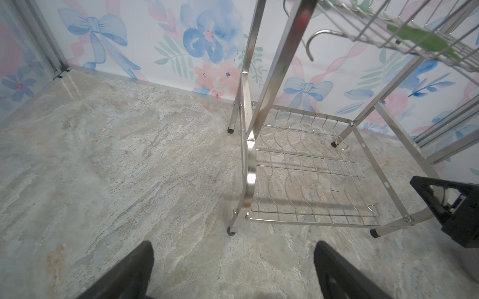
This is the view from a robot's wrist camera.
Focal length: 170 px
Looking at this frame, should the TCP go left to align with the dish rack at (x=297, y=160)?
nope
How far is it, along the gripper's heading, from the fingertips to the dish rack? I need it in centimetres.
Approximately 31.2cm.
